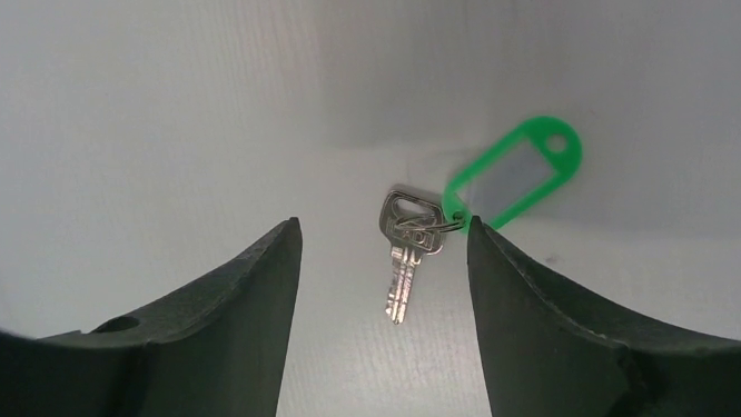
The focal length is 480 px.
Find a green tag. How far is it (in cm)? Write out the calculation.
Position in the image: (530, 161)
Opposite edges: (462, 215), (573, 129)
Size in the image = sqrt((573 - 462)**2 + (215 - 129)**2) = 140 px
True size ~ 4.5 cm
Depth = focal length * true size / size in the image = 480 * 4.5 / 140 = 15.4 cm
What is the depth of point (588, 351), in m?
0.062
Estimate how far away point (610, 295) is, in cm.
15.1
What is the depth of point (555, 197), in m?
0.150
